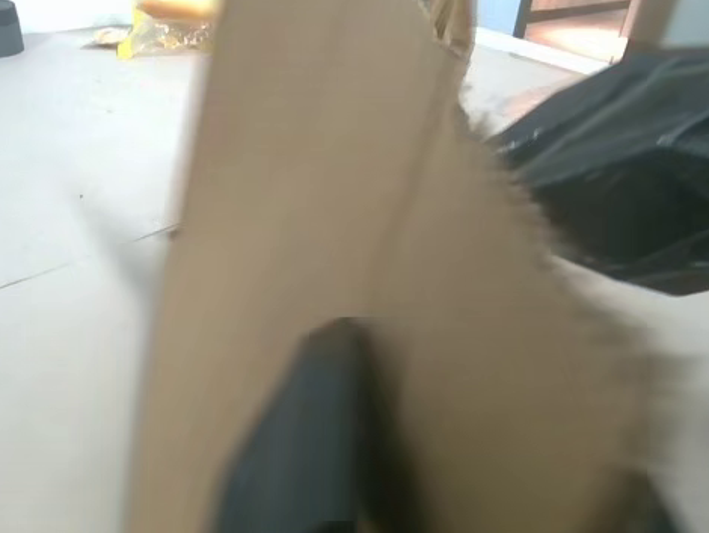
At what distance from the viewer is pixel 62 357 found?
8.47 inches

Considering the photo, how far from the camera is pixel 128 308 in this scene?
0.243 metres

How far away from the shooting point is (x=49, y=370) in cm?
20.9

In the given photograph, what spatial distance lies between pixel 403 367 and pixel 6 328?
20.5 centimetres

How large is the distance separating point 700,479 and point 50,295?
257mm

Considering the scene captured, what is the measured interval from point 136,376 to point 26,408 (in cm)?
3.6

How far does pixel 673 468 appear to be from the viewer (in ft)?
0.648

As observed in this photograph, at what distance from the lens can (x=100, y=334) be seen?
229 millimetres

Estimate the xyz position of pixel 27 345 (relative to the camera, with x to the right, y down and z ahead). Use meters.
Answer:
(-0.122, 0.029, 0.219)

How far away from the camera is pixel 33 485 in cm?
16.8

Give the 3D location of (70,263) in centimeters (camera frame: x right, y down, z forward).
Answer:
(-12.8, -0.1, 26.9)

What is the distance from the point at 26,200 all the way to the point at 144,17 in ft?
1.045

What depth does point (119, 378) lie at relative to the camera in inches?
8.23

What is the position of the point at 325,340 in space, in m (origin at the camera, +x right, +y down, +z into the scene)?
(-0.004, 0.010, 0.078)

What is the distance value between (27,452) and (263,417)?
0.146 metres

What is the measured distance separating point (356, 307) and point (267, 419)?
0.028 metres

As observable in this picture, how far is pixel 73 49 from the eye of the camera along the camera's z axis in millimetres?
564

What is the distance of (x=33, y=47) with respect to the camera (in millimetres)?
556
